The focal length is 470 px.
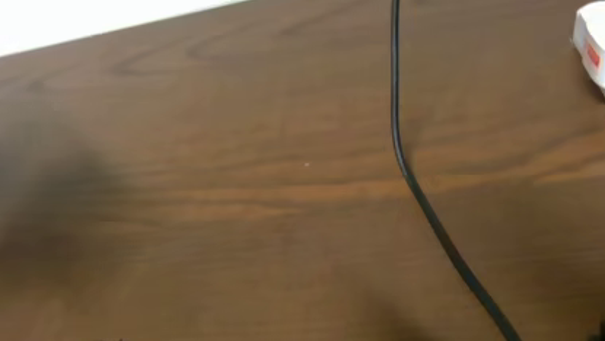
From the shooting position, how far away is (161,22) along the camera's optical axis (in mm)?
596

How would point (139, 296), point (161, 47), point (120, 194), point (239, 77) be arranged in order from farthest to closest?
point (161, 47) → point (239, 77) → point (120, 194) → point (139, 296)

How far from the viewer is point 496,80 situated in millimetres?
331

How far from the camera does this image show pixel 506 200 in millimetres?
254

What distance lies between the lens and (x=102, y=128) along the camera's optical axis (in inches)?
17.77

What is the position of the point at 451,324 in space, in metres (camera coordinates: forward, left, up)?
(0.213, -0.070, -0.072)

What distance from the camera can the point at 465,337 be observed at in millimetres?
206

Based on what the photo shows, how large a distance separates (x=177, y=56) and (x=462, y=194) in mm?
359

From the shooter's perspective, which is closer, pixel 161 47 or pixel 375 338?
pixel 375 338

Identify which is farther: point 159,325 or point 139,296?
point 139,296

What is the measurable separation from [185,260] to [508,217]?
0.632ft

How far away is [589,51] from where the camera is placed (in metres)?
0.270

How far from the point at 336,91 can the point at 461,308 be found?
0.703 feet

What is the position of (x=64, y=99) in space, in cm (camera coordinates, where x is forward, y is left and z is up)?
(52.0, 24.6, 7.3)

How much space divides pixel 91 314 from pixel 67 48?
1.455ft

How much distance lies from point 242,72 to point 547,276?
322mm

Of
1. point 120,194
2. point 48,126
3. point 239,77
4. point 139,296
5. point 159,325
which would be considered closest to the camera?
point 159,325

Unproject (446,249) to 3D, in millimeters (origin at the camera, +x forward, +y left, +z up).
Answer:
(242, -76, -42)

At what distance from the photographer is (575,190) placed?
244 mm

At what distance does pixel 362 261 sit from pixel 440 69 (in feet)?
0.595

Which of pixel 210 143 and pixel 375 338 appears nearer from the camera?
pixel 375 338

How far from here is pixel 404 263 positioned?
24.5 centimetres

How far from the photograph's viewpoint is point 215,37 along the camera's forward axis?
1.710ft
